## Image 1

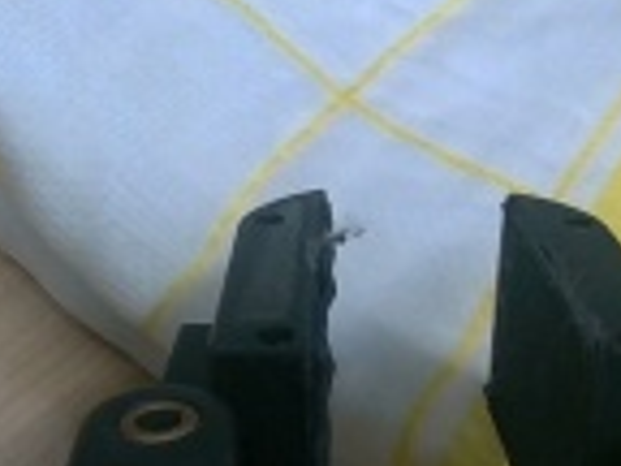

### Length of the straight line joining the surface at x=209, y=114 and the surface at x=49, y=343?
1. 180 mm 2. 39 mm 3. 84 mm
2.

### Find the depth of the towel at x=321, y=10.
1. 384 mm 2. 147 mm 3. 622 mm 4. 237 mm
2.

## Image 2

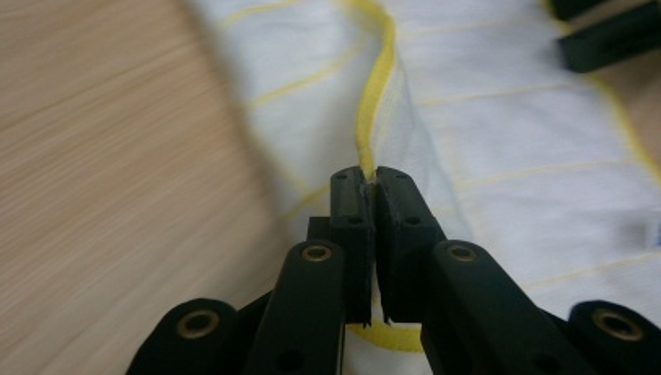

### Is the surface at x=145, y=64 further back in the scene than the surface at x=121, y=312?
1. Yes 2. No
1.

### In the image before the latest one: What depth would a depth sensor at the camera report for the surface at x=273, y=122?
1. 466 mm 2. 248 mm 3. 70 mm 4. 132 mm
4.

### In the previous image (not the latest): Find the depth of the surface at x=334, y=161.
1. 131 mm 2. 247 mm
1.

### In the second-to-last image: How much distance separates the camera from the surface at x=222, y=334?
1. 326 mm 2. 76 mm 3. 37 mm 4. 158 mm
2.

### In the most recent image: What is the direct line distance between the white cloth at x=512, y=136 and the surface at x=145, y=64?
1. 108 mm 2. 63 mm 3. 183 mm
3.

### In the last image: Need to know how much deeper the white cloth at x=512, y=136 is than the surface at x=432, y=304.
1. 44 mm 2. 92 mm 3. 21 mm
2.

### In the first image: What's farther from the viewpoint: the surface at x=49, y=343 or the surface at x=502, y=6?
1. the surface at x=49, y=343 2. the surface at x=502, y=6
2.

